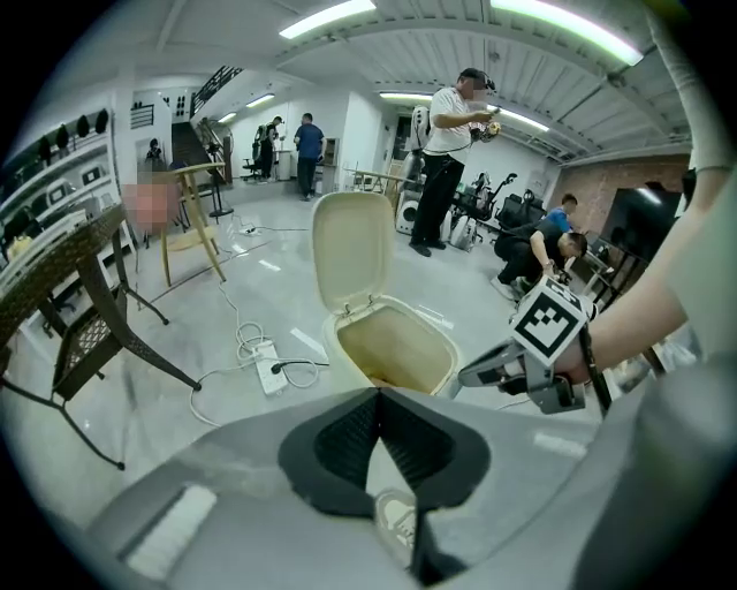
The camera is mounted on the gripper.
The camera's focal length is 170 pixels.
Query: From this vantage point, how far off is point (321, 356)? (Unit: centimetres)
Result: About 68.8 centimetres.
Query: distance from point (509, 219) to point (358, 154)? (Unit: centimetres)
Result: About 366.8 centimetres.
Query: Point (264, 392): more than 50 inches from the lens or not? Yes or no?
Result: No.
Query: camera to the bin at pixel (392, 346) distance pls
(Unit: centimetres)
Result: About 48.1 centimetres.
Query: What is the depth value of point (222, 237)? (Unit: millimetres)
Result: About 1429 millimetres.
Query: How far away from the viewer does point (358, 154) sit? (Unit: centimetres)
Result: About 331.4 centimetres.
